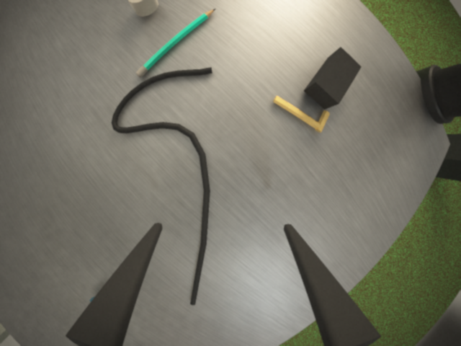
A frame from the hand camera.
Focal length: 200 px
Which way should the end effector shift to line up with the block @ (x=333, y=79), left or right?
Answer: Right
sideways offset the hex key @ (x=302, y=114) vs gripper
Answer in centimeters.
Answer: Right by 7.3 cm
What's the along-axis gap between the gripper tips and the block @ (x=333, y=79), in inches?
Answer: About 1.6 in
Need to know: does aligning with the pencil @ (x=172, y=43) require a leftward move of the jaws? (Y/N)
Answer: Y
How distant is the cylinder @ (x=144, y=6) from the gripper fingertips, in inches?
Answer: About 8.8 in
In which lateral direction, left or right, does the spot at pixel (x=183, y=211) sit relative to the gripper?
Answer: Left
